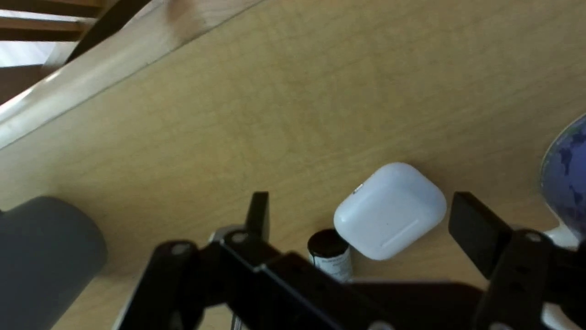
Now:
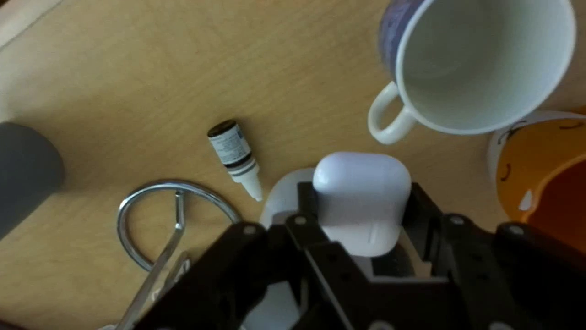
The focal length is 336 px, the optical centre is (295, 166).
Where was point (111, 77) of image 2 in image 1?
[177, 165]
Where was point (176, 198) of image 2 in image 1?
hidden
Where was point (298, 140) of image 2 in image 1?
[401, 263]
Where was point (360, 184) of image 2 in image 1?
out of view
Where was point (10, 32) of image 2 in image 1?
[65, 103]
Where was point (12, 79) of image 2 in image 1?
[59, 152]
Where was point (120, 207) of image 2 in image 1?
hidden
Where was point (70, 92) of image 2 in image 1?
[125, 174]
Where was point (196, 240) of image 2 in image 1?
out of view
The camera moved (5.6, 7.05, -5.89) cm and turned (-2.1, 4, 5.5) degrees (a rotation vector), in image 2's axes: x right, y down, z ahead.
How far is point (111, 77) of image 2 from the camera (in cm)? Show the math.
Match in image 1: (177, 165)
Lens distortion: small
With the camera's turn undone = (177, 165) rotated by (2.1, -4, -5.5) degrees = (150, 165)
Disparity in y = 165 - 77 = 88 px
Pixels from centre = 165 - 166 = -1 px
Depth = (focal length * move down - pixels from centre * move ahead) / disparity = (336 * 7.05 - (-1) * (-5.89)) / 88 = (2368.8 - 5.89) / 88 = 2362.91 / 88 = 26.9 cm
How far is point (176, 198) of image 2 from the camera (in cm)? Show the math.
Match in image 1: hidden, so can't triangulate
Depth by eye: about 31.0 cm
